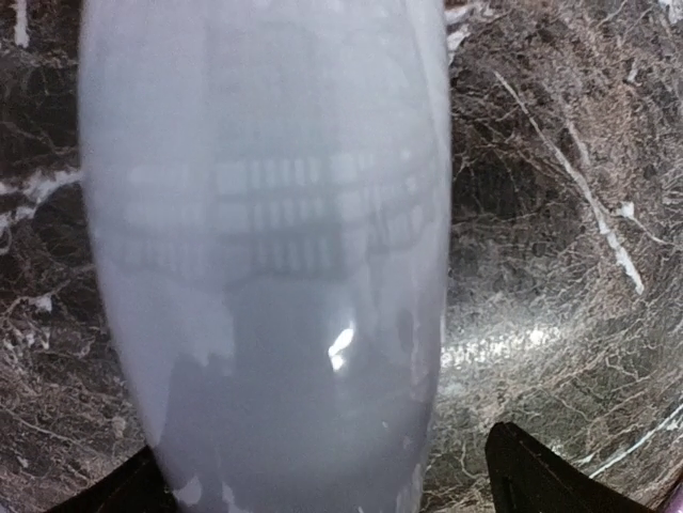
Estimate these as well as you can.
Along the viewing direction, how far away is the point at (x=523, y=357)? About 123 millimetres
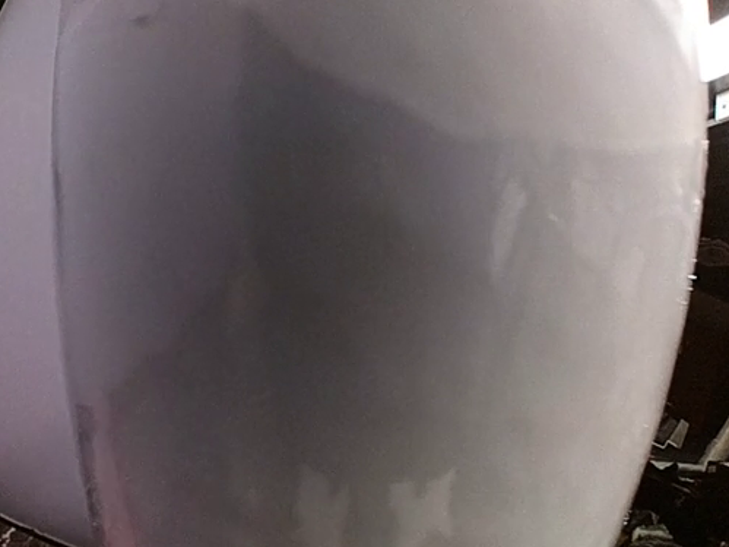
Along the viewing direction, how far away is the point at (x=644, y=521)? About 2815 millimetres
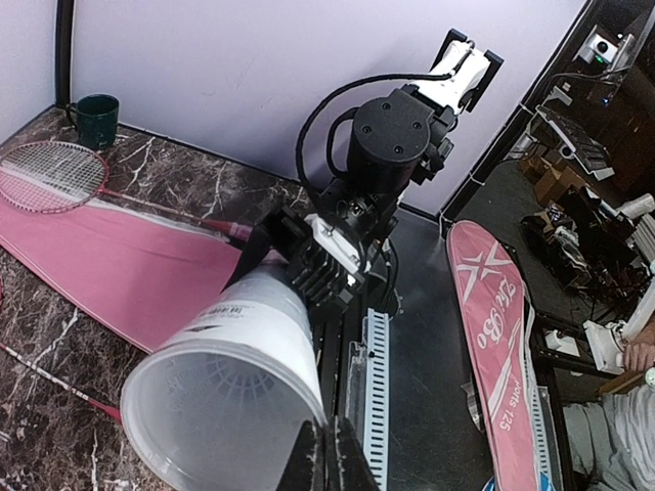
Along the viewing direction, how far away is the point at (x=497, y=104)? About 623 millimetres
